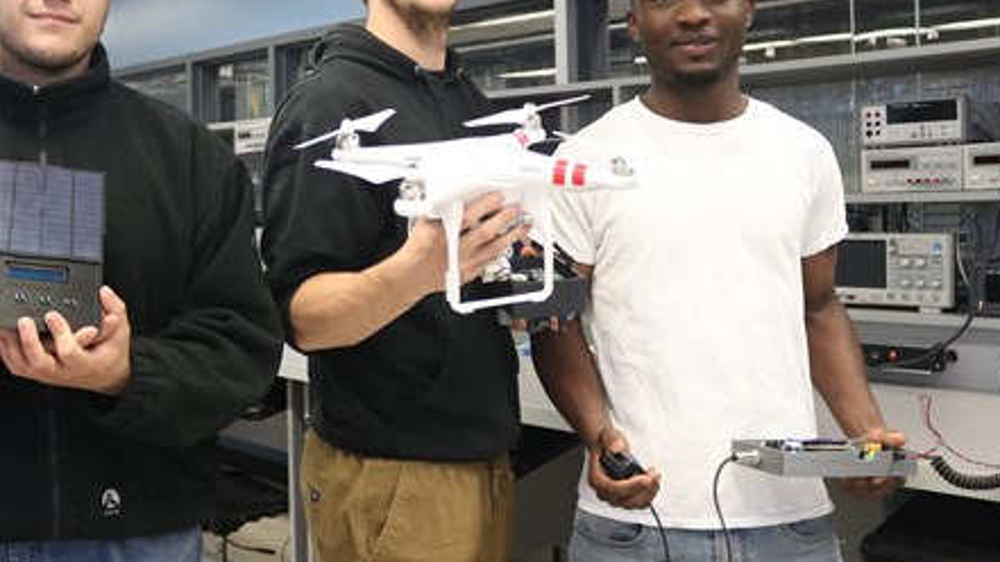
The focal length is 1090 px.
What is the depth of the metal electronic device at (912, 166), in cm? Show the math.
Endpoints: (859, 169), (963, 167)
Real size ≈ 25.1 cm
Size in the image = √((963 - 859)² + (169 - 167)²) = 104 px
Depth = focal length × real size / size in the image = 1090 × 25.1 / 104 = 263.1 cm
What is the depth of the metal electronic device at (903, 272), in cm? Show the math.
Endpoints: (836, 272), (957, 272)
Real size ≈ 28.8 cm
Size in the image = 957 - 836 = 121 px
Depth = focal length × real size / size in the image = 1090 × 28.8 / 121 = 259.4 cm
